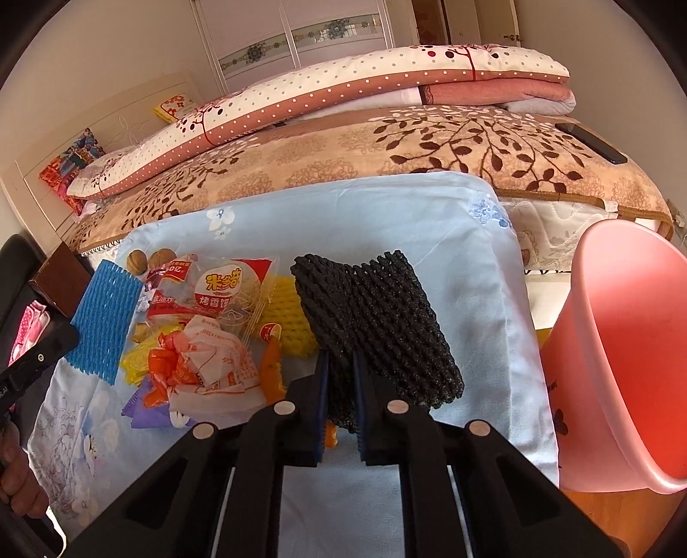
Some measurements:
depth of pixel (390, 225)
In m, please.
0.212 m
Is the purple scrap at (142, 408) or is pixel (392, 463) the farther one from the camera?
the purple scrap at (142, 408)
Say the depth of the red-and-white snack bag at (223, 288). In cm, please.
16.2 cm
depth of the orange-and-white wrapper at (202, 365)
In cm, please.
10.5 cm
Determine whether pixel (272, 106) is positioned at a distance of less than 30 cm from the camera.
no
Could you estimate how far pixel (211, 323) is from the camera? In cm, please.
12.4 cm
